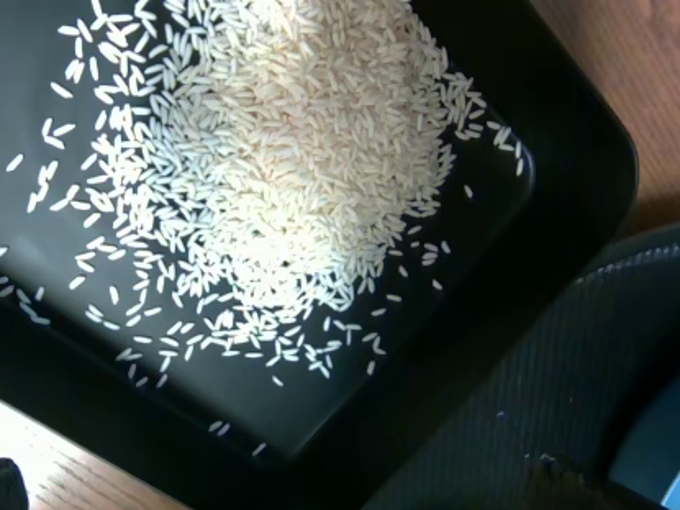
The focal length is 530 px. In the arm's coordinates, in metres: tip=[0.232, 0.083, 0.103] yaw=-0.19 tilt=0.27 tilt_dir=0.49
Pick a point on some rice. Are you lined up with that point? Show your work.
Rice: at (290, 156)
Where the gripper would land: (214, 302)
Gap right in the picture ≈ 0.027 m
Gap up in the picture ≈ 0.053 m
Picture right, in the arm's axes = (cos(yaw), sin(yaw)) = (cos(-0.19), sin(-0.19)) = (0.982, -0.189)
Picture up, in the arm's axes = (-sin(yaw), cos(yaw)) = (0.189, 0.982)
Move = gap right · picture right + gap up · picture up = 0.027 · (0.982, -0.189) + 0.053 · (0.189, 0.982) = (0.037, 0.047) m
Target = tip + move = (0.232, 0.083) + (0.037, 0.047) = (0.269, 0.130) m
Length of the move = √(0.037² + 0.047²) = 0.060 m
Lined up (within 0.02 m)? 0.060 ≥ 0.02, so no
